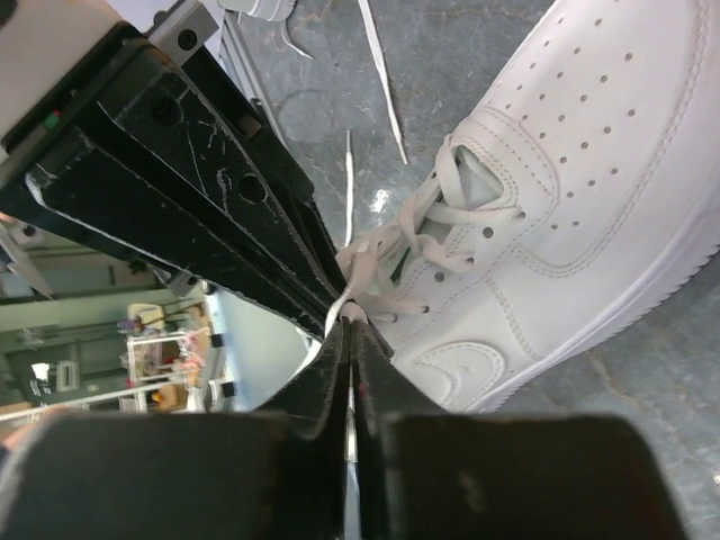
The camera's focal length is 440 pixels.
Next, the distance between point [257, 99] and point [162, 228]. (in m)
Approx. 0.499 metres.
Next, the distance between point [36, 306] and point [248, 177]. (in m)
Approx. 5.120 metres.
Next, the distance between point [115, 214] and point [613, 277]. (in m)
Approx. 0.162 metres.
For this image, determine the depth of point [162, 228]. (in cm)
Approx. 13.0 centimetres.
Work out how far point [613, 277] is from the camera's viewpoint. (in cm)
Approx. 15.4 centimetres.
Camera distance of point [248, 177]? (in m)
Approx. 0.135 metres.
